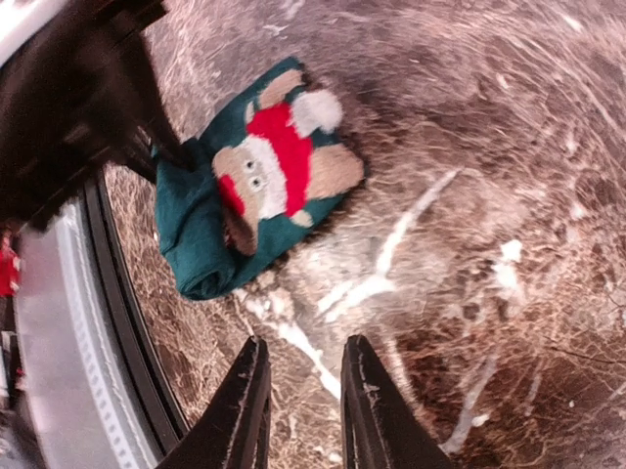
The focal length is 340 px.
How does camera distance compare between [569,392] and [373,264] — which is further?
[373,264]

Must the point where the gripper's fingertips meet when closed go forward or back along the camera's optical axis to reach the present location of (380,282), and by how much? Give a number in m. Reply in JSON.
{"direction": "forward", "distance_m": 0.031}

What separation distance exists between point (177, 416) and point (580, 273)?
0.665 feet

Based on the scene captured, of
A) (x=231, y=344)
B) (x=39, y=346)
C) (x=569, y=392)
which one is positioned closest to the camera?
(x=569, y=392)

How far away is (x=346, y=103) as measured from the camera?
0.13 m

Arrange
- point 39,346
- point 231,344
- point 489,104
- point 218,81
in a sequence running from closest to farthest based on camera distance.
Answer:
point 489,104 < point 231,344 < point 218,81 < point 39,346

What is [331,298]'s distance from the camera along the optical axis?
0.398ft

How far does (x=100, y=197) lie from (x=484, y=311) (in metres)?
0.29

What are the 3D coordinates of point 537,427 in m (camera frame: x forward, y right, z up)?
(0.074, 0.072, -0.059)

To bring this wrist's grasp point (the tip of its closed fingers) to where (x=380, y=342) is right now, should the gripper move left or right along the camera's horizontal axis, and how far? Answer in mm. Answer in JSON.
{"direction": "right", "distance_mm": 25}

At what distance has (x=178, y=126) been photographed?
0.638ft

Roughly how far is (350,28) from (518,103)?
8.1cm

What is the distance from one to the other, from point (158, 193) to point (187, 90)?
96 millimetres

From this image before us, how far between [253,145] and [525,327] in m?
0.12

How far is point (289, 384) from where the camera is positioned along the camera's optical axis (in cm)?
12.7

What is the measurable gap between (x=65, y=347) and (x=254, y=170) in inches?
12.09

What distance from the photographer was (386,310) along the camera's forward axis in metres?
0.11

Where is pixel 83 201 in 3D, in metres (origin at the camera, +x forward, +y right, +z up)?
(0.285, -0.220, 0.034)

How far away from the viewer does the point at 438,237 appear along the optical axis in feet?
0.33

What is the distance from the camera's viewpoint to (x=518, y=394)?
0.262ft

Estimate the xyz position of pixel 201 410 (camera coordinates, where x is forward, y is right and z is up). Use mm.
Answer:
(155, -53, -92)

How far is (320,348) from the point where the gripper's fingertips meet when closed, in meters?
0.04

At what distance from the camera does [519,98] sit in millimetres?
89

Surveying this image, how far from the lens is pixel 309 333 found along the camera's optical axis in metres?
0.12

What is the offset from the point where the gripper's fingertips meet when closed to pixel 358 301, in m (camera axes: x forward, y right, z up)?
(0.034, 0.018, 0.007)

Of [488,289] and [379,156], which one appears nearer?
[488,289]
